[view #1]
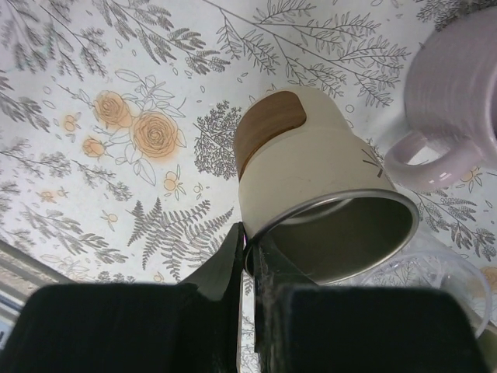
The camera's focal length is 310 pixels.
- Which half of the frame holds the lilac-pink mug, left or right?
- right
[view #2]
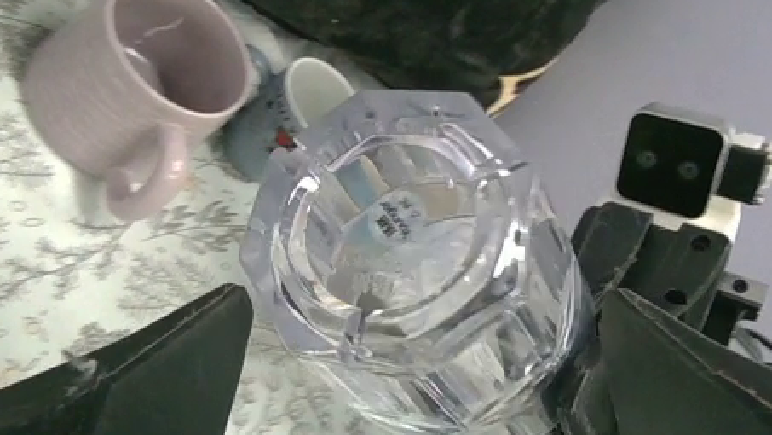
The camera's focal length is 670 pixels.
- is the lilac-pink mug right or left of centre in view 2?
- left
